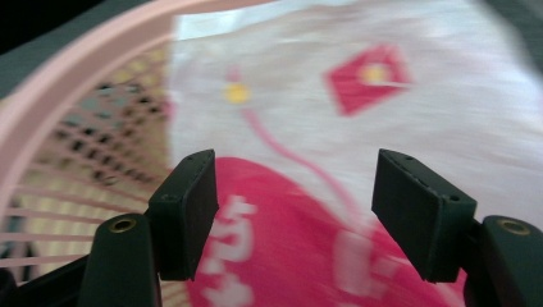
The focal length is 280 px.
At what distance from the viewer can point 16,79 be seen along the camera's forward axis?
116.0 cm
